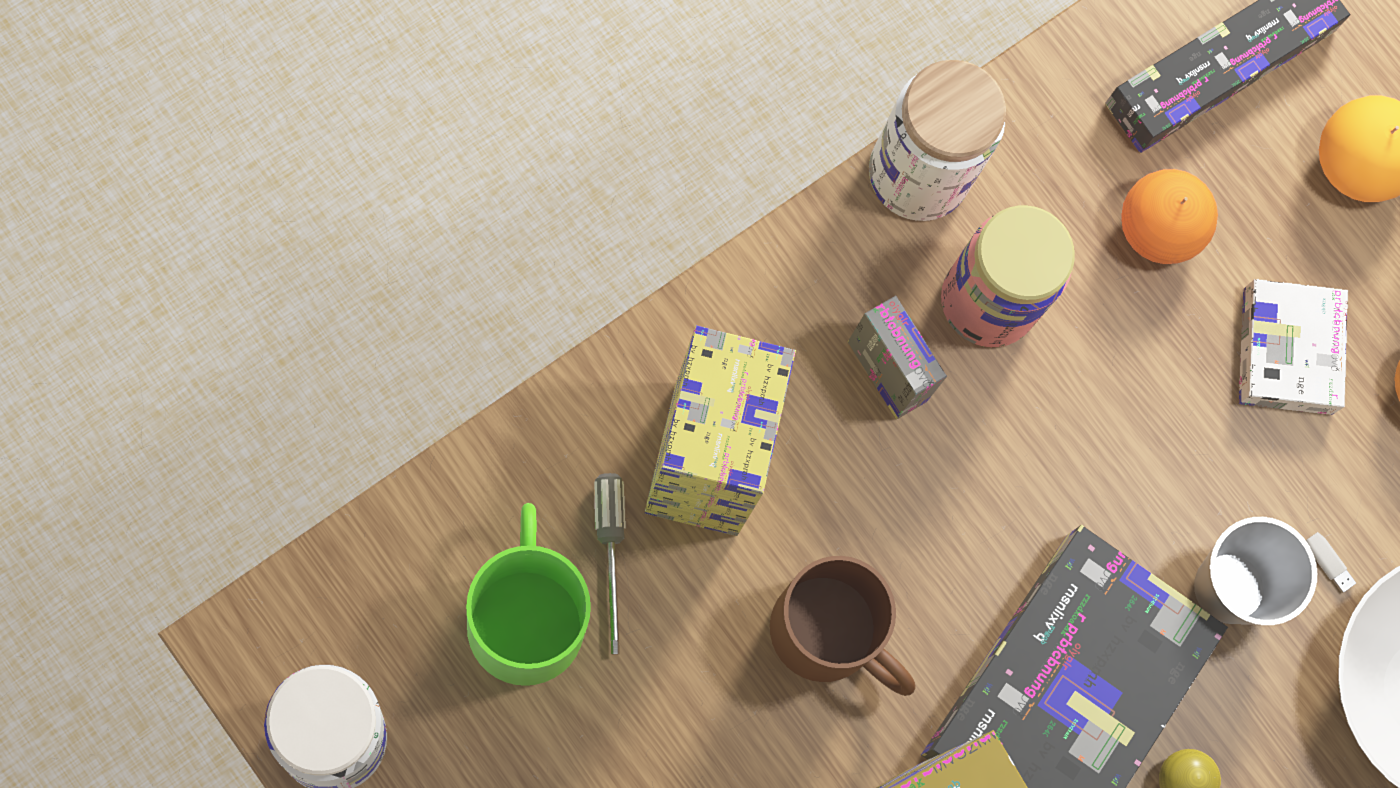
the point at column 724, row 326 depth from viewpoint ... 1.73 m
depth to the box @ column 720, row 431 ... 1.55 m
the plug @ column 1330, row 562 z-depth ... 1.72 m
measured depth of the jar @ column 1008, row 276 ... 1.63 m
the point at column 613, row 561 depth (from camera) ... 1.67 m
